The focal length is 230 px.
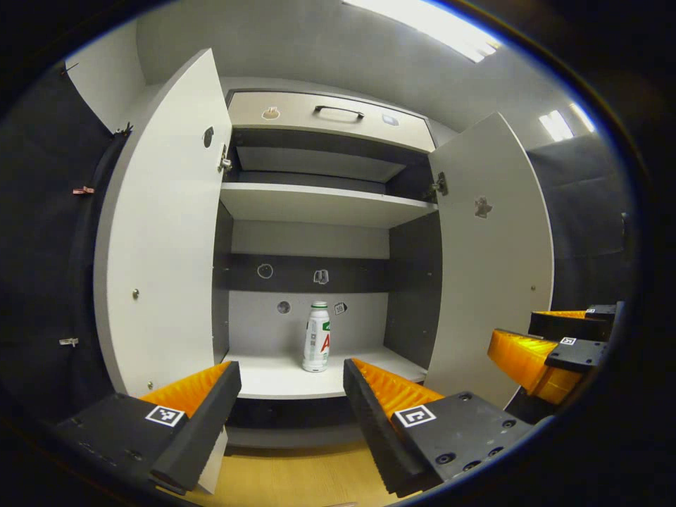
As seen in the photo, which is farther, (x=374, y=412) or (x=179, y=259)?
(x=179, y=259)

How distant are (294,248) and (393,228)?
0.324m

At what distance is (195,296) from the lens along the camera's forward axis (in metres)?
0.253

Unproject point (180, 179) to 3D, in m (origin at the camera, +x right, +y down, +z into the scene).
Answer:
(-0.164, -0.094, 0.186)

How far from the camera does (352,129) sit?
44.5cm

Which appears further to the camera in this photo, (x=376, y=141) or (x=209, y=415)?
(x=376, y=141)

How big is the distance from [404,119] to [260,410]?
1.017 meters

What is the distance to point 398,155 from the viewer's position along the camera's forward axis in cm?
53.2

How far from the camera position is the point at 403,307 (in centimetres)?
62.2

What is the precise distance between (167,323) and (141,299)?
0.059m

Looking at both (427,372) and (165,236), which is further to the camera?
(427,372)

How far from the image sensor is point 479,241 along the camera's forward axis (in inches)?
14.54

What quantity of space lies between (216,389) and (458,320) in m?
0.445

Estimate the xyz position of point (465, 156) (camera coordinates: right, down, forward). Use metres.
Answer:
(0.282, -0.227, 0.383)

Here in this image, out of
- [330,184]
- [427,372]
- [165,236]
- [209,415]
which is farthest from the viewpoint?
[330,184]

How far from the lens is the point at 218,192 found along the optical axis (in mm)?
343

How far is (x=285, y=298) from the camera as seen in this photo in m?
0.631

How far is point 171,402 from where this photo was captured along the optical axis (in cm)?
6.6

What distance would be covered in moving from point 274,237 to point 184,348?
0.479 m

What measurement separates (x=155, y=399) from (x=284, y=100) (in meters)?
0.614

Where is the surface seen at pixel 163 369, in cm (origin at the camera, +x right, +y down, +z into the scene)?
(-15.9, 12.9, 13.9)

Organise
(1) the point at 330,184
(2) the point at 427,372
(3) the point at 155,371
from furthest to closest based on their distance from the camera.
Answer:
(1) the point at 330,184
(2) the point at 427,372
(3) the point at 155,371

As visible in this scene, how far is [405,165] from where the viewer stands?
0.575 m
